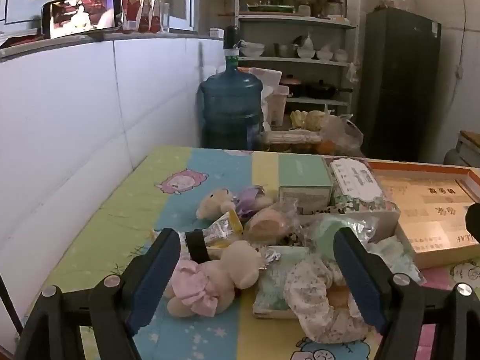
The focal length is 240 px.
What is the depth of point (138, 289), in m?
0.065
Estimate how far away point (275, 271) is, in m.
0.214
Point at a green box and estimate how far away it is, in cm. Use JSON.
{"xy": [305, 179], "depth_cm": 29.1}
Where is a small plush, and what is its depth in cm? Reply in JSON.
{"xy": [198, 289], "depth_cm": 19.2}
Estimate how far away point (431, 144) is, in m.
1.869
